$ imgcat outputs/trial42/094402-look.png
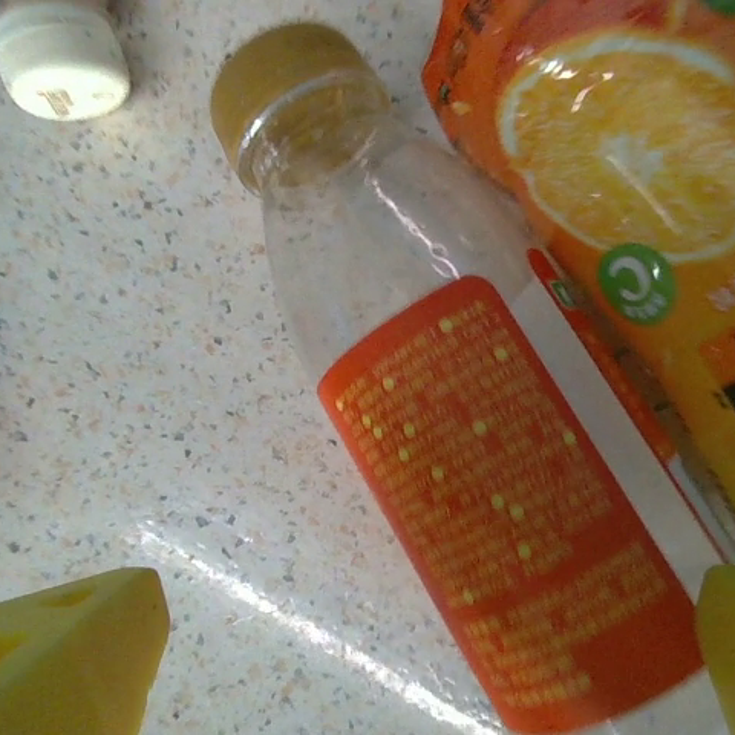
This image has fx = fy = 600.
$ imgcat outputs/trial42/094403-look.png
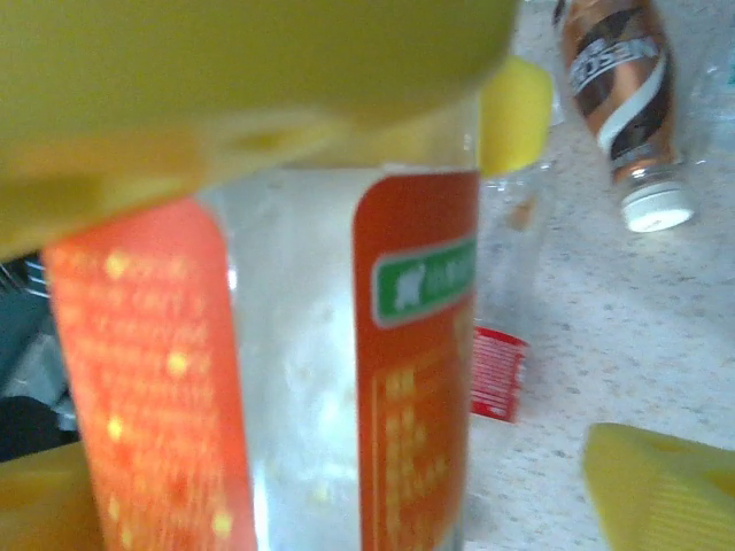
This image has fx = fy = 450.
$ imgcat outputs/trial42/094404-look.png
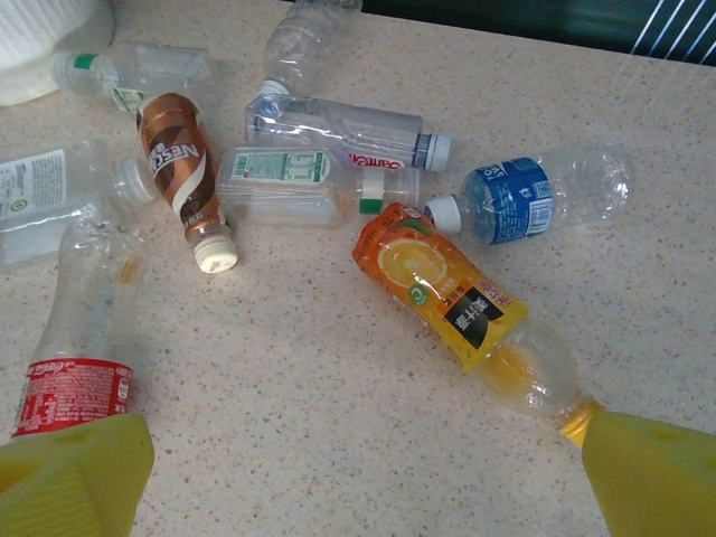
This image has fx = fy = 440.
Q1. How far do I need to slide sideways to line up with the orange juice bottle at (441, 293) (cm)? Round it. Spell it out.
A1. five centimetres right

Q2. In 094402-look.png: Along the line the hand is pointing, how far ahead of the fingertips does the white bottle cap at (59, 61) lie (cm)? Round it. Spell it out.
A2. eleven centimetres

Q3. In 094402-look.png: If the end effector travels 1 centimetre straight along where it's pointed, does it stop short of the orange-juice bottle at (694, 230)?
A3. yes

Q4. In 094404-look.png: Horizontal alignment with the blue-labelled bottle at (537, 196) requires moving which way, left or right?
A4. right

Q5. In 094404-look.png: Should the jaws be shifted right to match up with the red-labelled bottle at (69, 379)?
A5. no

